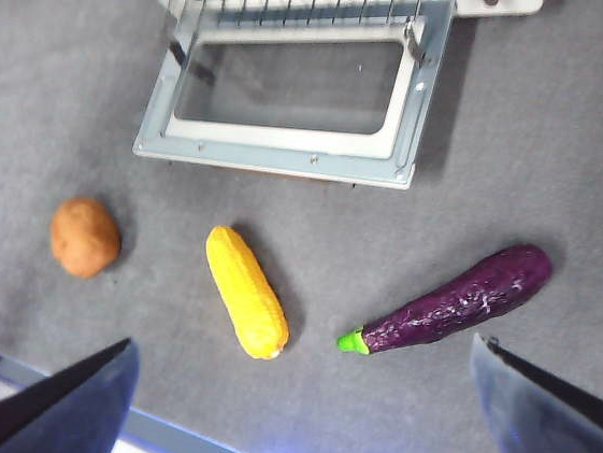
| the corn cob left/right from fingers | 5.5cm to the left |
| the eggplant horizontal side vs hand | Right |
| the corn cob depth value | 41.7cm |
